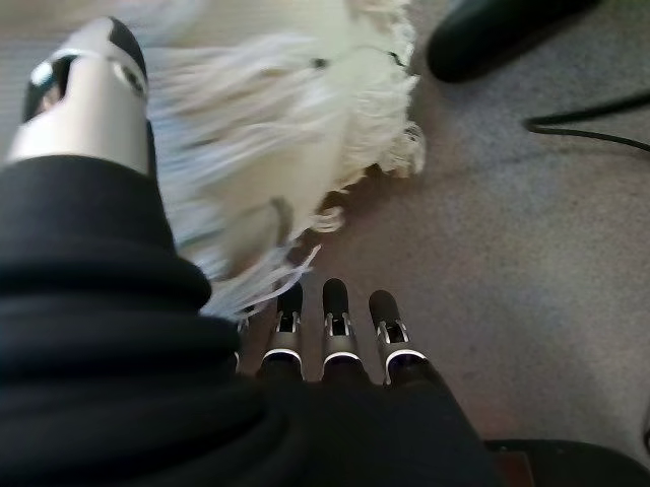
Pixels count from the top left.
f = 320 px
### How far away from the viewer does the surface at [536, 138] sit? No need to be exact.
0.34m.

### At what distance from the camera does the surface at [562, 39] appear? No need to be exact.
0.31m.

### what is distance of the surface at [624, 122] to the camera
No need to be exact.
0.32m.

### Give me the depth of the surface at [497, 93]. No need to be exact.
0.34m.

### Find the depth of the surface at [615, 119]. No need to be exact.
0.32m.

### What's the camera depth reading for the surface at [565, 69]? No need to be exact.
0.32m.

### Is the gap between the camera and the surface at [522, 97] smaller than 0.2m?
No.

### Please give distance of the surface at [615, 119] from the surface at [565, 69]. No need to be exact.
0.07m.

